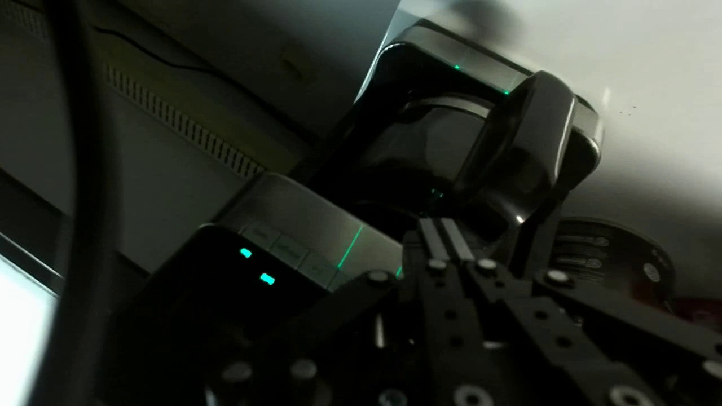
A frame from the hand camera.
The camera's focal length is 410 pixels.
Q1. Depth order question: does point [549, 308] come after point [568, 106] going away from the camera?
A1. no

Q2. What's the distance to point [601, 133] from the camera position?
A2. 32.6 cm

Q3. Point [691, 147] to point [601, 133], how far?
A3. 7.5 cm

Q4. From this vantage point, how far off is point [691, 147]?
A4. 32.9 cm

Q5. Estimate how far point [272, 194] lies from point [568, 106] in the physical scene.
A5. 16.9 cm

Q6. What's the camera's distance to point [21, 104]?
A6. 65.6 cm

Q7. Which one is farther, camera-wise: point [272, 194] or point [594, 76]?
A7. point [594, 76]

